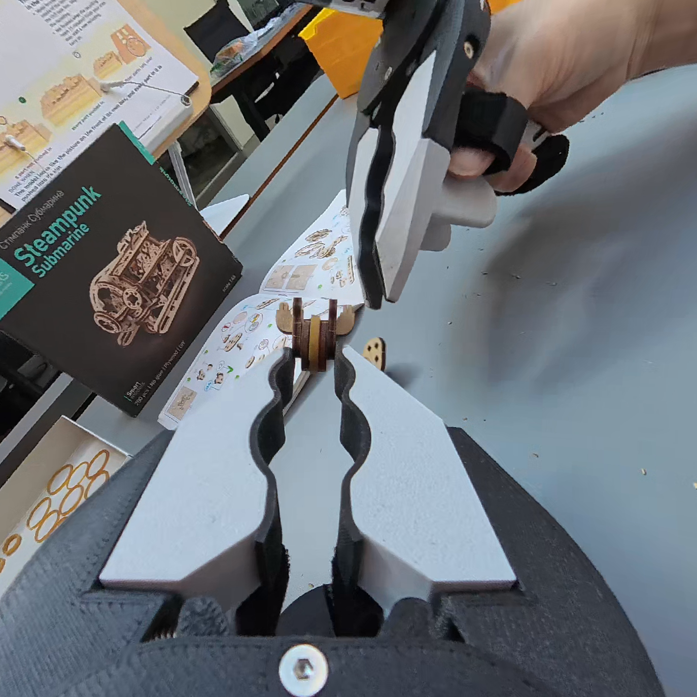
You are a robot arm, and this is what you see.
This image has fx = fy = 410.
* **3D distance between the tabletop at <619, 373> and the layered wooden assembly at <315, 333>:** 132 millimeters
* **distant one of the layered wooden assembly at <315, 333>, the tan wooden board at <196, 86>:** the tan wooden board
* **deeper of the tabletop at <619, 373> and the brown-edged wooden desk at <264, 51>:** the brown-edged wooden desk
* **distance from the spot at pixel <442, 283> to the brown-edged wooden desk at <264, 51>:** 2402 millimeters
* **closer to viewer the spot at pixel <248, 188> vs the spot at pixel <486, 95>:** the spot at pixel <486, 95>
